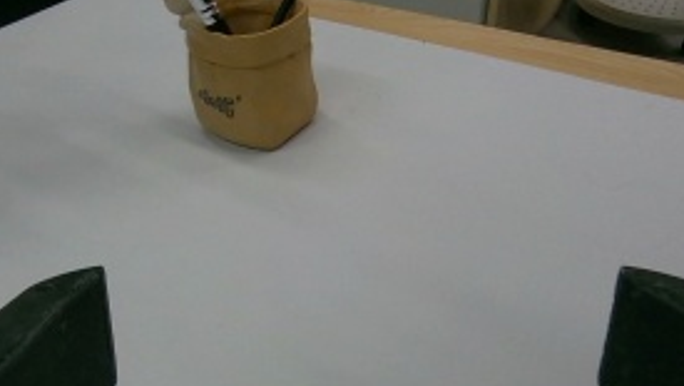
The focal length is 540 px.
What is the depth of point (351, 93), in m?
0.395
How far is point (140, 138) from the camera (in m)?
0.378
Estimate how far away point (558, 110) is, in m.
0.355
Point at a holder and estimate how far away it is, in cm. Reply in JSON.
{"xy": [249, 73], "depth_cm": 31.4}
